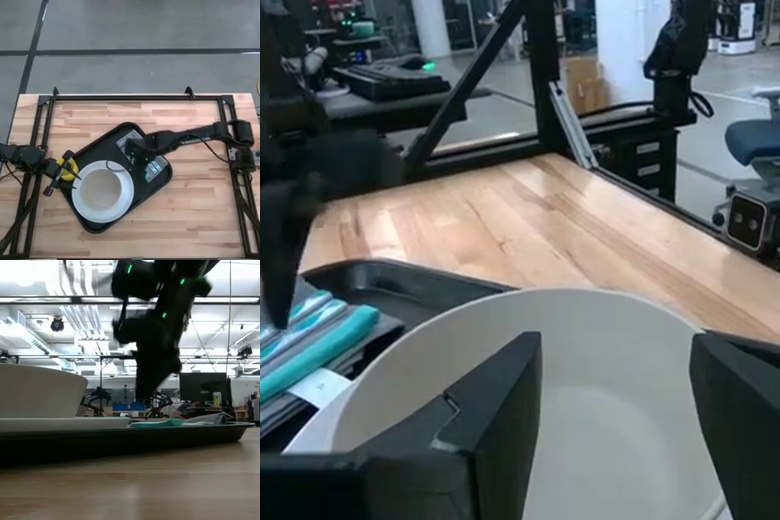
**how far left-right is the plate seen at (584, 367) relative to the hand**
Left: 4 mm

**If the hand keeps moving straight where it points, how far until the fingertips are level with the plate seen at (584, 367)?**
Approximately 169 mm

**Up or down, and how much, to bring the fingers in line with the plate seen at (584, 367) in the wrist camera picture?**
Down: 107 mm

